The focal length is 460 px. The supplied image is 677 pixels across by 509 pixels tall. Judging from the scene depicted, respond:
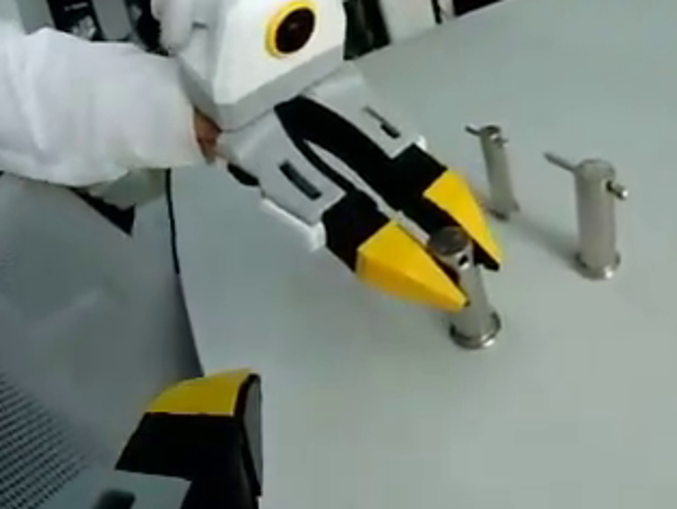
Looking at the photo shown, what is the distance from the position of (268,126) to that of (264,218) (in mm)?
190

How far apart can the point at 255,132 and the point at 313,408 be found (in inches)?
5.47

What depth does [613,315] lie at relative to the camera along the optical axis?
0.197m

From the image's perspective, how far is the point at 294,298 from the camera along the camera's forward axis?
30.3 centimetres

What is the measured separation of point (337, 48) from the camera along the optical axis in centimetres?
20.8

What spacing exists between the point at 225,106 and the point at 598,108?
1.030 ft

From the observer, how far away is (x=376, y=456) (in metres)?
0.200

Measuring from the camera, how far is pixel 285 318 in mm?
293

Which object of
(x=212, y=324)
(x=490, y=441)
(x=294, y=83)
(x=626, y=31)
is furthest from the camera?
(x=626, y=31)

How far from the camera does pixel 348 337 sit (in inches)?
10.25

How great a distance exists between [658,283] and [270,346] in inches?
8.81

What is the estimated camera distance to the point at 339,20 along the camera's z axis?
0.193 m

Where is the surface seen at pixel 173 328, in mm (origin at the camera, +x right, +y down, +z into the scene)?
(-130, 60, 341)

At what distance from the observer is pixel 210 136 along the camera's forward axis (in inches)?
9.24

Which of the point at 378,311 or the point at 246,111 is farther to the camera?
the point at 378,311

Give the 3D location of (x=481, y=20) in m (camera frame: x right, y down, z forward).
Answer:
(0.211, -0.365, 0.627)

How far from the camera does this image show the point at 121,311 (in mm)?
314

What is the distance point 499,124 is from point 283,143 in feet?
0.798

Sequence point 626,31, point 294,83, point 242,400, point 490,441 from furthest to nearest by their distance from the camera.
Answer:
point 626,31 → point 294,83 → point 490,441 → point 242,400

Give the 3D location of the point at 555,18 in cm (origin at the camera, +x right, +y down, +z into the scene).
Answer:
(29.7, -33.7, 54.0)

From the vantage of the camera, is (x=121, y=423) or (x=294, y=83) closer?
(x=294, y=83)

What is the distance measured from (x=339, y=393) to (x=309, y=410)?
19 millimetres
